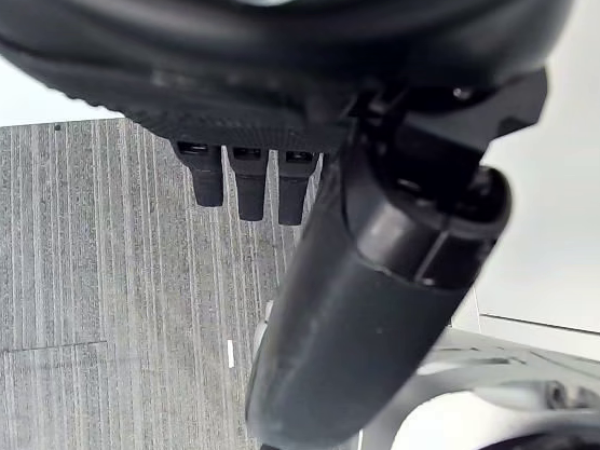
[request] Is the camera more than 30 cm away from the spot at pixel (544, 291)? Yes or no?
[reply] Yes.
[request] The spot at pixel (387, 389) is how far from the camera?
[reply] 6.6 cm.
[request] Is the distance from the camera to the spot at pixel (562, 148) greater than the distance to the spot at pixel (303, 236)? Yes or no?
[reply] Yes.
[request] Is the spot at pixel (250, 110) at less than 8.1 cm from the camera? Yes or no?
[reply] Yes.
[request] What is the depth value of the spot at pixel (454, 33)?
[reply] 4.6 cm.
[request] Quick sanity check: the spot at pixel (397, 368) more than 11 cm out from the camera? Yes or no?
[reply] No.
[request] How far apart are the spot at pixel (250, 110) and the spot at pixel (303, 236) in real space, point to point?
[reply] 2.5 cm.
